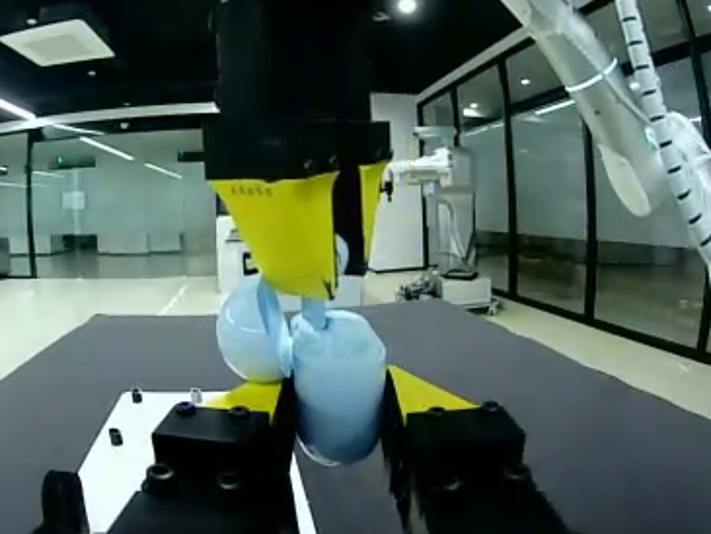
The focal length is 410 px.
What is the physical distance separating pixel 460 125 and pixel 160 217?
11.830 ft

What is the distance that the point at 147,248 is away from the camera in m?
4.461

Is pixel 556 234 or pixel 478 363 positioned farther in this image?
pixel 556 234

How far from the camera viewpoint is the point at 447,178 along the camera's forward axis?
322.7 cm

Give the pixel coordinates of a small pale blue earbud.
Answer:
(339, 260)

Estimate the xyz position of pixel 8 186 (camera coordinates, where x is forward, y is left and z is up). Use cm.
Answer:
(394.6, 463.3, 90.4)

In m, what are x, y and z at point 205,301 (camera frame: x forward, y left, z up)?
(3.428, 1.307, -0.320)

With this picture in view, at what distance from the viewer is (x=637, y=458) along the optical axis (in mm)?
223

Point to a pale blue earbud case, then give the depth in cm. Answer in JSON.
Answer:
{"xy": [336, 410], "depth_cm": 10.2}

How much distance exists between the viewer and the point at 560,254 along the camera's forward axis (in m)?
2.977

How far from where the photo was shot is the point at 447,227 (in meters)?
3.409

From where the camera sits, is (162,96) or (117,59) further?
(162,96)

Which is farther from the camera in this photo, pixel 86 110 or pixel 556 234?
pixel 86 110

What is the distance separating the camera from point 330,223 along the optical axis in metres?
0.106

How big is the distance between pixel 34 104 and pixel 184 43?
7.745ft

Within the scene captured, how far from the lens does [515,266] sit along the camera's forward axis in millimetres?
3481

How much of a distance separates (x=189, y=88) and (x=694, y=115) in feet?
15.524

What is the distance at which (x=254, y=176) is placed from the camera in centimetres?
8.7

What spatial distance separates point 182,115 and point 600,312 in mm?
4828
